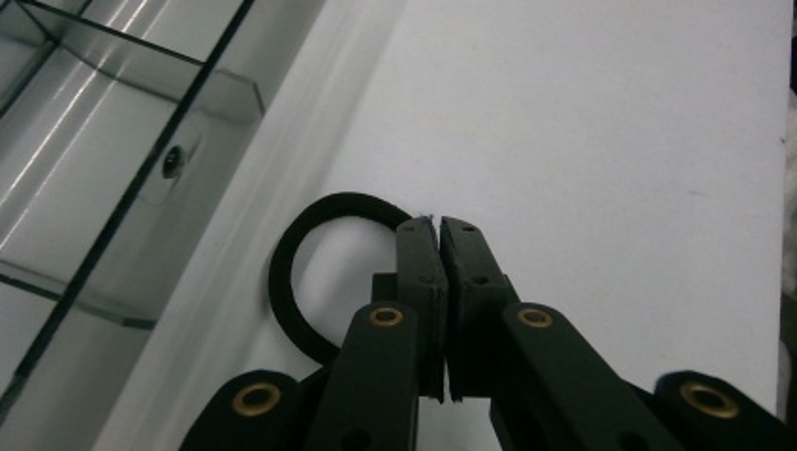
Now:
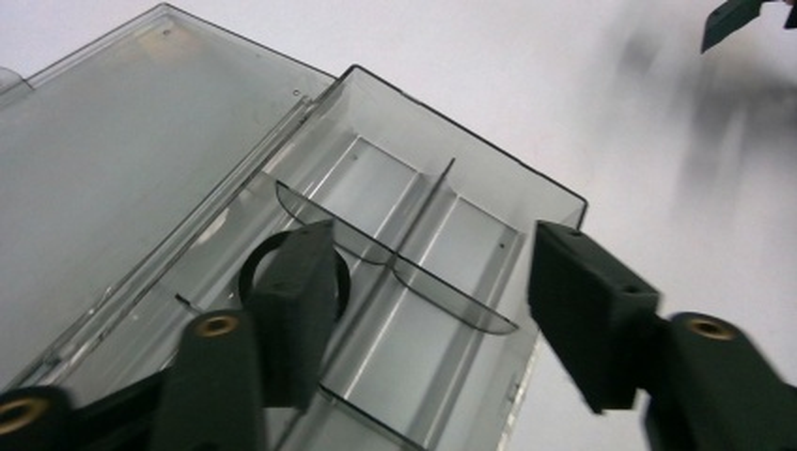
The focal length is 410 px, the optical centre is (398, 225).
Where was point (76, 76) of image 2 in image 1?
out of view
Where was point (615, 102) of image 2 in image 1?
out of view
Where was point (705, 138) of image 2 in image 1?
out of view
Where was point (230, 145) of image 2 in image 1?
out of view
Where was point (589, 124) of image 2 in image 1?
out of view
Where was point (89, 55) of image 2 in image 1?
out of view
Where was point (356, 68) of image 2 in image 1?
out of view
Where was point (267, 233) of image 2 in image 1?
out of view
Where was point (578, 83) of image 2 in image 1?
out of view
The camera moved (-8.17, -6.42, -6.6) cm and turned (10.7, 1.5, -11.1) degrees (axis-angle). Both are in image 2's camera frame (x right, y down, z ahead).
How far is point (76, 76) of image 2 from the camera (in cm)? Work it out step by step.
In image 1: out of view, so can't triangulate
Depth by eye: about 20.0 cm
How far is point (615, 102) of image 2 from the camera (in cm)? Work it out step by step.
In image 1: out of view, so can't triangulate
Depth by eye: about 28.5 cm
